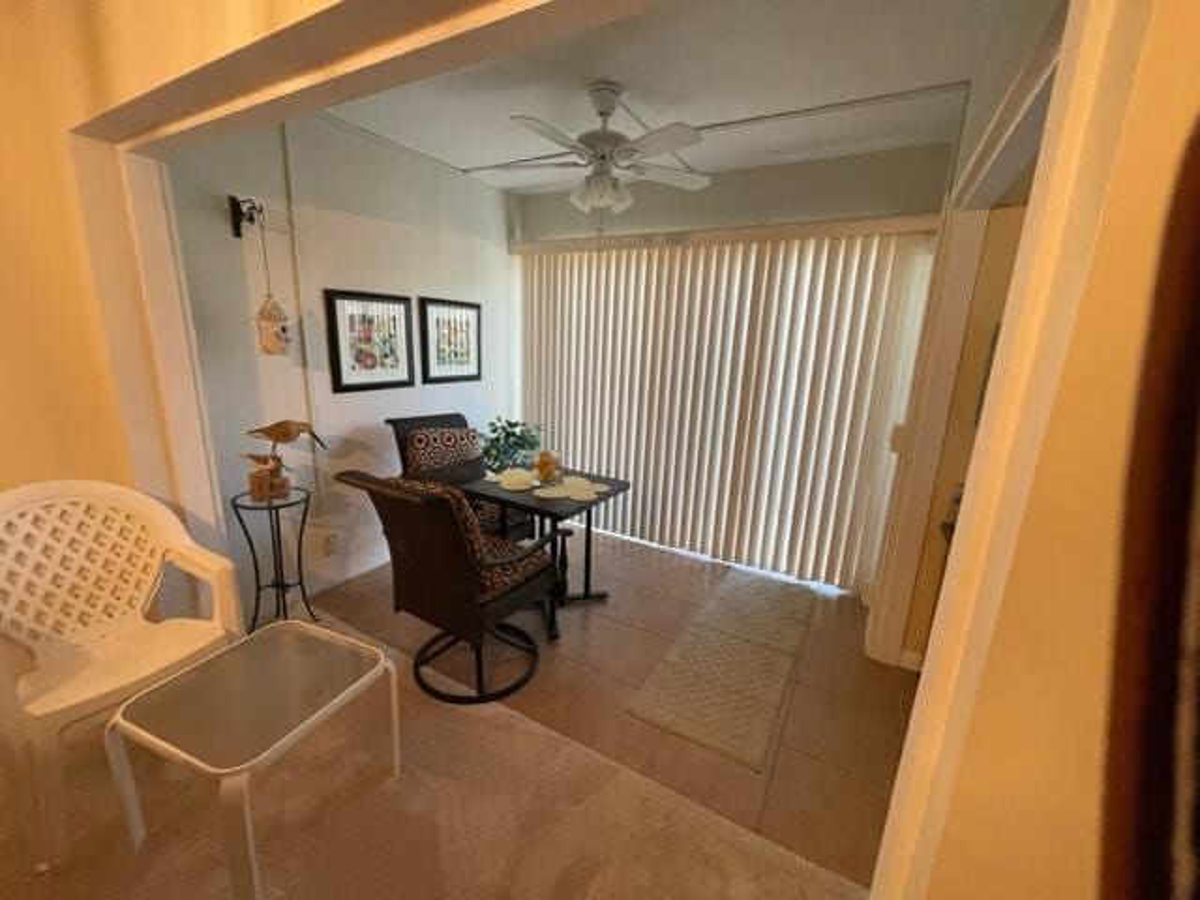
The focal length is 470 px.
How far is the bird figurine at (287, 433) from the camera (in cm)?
222.1
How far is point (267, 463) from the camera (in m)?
2.229
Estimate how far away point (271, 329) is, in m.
2.365
